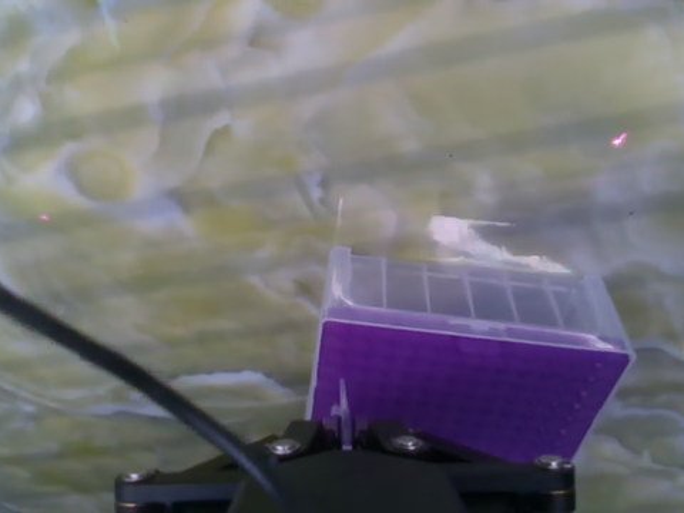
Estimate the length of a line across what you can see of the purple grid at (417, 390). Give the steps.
True size ≈ 11.7 cm
Edge pixels: (317, 379), (598, 410)
Size in pixels = √((598 − 317)² + (410 − 379)²) = 283 px
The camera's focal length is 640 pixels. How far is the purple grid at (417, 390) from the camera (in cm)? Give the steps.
Depth = focal length × true size / size in pixels = 640 × 11.7 / 283 = 26.5 cm
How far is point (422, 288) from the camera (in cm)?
26.9
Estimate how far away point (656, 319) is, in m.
0.298
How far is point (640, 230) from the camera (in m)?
0.265
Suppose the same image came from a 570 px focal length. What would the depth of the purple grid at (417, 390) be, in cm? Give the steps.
Depth = focal length × true size / size in pixels = 570 × 11.7 / 283 = 23.6 cm
